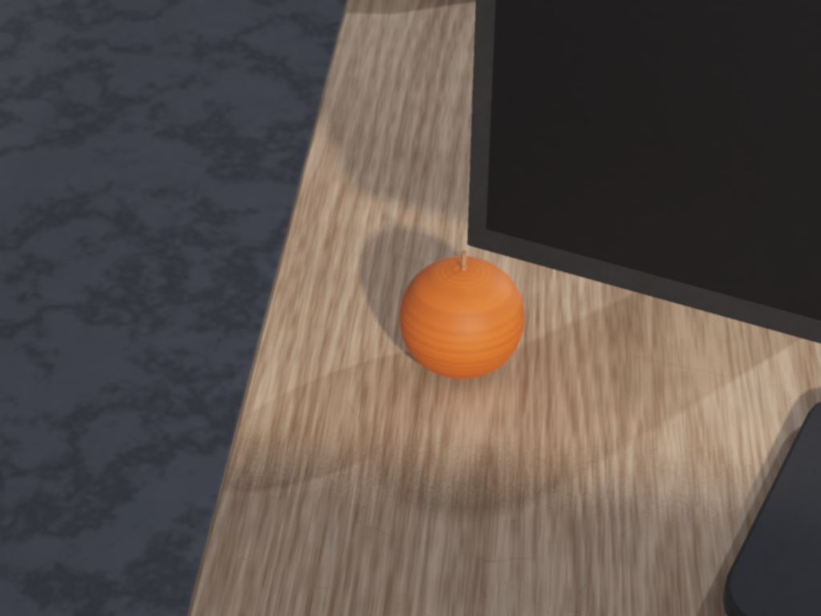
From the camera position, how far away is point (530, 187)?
733 mm

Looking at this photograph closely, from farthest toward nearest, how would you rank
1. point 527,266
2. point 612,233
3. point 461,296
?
1. point 527,266
2. point 461,296
3. point 612,233

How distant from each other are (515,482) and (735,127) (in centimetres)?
19.7

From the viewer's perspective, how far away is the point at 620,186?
713mm

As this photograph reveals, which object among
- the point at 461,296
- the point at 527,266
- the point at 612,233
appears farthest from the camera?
the point at 527,266

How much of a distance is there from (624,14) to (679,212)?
3.39 inches

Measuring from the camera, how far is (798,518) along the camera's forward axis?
748mm

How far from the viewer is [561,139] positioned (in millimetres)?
714

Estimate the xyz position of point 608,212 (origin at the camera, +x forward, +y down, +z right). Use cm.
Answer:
(72.2, -3.9, 8.1)

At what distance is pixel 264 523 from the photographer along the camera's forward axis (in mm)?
757

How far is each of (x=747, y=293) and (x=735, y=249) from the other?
0.067 feet

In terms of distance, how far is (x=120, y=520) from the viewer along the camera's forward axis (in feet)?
6.16

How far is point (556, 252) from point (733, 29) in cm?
13.5

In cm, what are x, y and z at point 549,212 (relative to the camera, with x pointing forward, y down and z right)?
(73.5, -4.0, 5.8)

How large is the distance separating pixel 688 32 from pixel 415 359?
25.2 centimetres

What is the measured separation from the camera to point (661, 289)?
2.398 ft

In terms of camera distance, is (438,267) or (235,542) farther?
(438,267)

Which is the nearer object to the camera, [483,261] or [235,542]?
[235,542]

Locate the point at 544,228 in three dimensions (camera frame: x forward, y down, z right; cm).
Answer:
(74.1, -3.3, 5.7)

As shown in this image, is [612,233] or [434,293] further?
[434,293]

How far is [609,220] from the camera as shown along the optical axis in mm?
724

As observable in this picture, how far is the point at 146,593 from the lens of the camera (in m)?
1.79

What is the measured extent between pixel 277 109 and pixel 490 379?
5.969 feet
